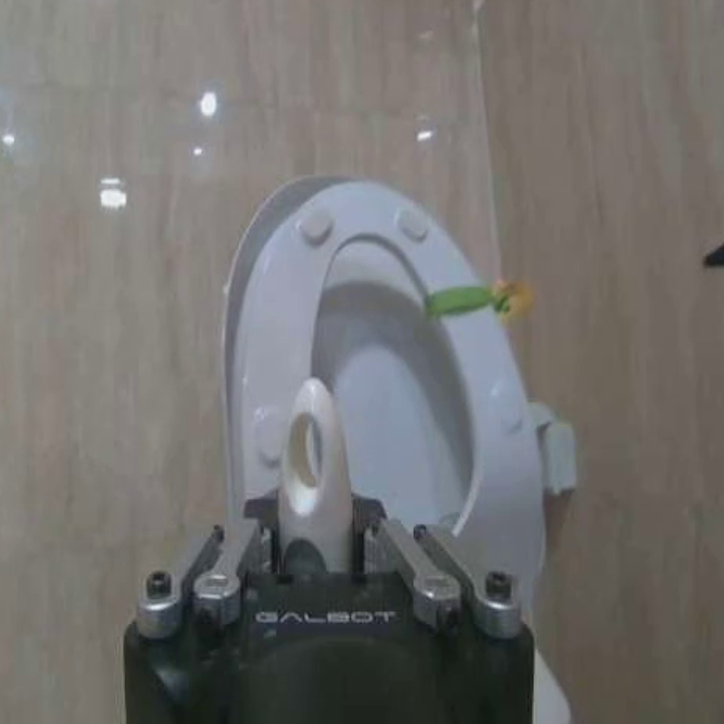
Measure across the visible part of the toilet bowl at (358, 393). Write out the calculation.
Physical size ≈ 36.7 cm
Opposite edges: (225, 393), (523, 393)
Apparent size = 523 − 225 = 298 px
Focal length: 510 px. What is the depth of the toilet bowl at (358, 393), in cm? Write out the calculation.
Distance from the camera = focal length × physical size / apparent size = 510 × 36.7 / 298 = 62.8 cm
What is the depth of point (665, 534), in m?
0.785
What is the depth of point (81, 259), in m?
0.825
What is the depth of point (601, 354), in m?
0.893
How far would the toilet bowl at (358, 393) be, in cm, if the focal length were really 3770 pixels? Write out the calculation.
Distance from the camera = focal length × physical size / apparent size = 3770 × 36.7 / 298 = 464.3 cm
